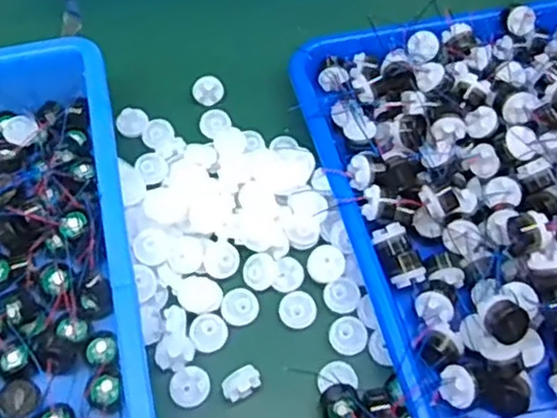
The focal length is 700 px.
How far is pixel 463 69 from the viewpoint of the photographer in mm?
470

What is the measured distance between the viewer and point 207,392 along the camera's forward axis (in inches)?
15.55

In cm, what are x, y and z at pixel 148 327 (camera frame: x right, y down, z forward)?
(-7.2, 6.5, 40.6)

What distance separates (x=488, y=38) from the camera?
50.5 cm

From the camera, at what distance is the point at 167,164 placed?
18.17 inches

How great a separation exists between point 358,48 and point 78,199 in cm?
22.0

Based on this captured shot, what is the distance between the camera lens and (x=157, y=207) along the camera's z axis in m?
0.44

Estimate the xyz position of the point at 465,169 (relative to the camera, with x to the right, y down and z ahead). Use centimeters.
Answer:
(12.0, -2.7, 45.0)

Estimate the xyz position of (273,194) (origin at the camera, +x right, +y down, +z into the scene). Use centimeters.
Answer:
(-0.3, -1.0, 44.6)

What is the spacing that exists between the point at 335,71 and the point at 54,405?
281 millimetres

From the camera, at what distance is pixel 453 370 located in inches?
15.05

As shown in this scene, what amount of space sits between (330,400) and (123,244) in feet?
0.45

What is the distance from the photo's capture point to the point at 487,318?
0.37 meters

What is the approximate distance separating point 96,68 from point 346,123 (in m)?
0.17

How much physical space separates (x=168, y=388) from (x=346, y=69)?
248mm

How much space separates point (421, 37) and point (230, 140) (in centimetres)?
15.5

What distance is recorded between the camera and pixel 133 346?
1.149 ft

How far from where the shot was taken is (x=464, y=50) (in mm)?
490
